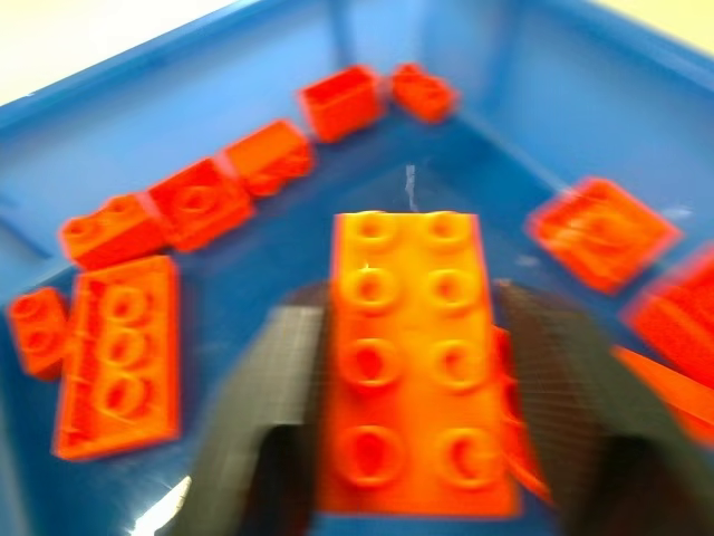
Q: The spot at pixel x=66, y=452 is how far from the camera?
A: The camera is 0.127 metres from the spot at pixel x=66, y=452.
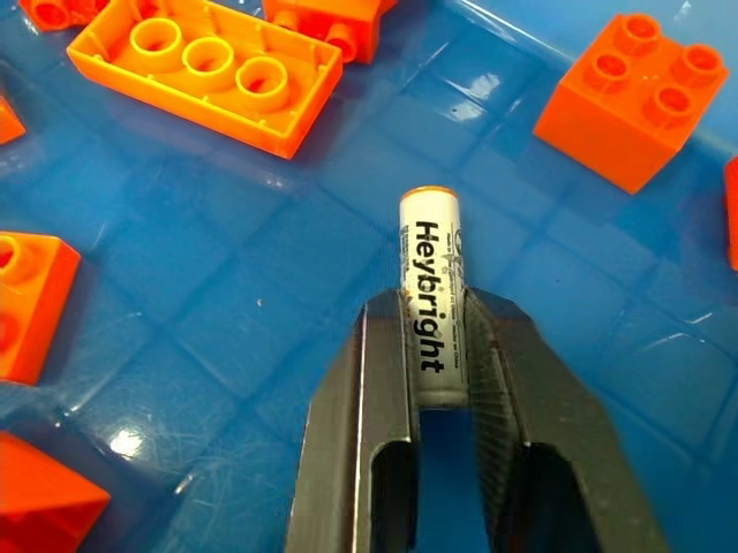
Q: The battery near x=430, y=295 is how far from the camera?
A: The camera is 0.098 metres from the battery near x=430, y=295.
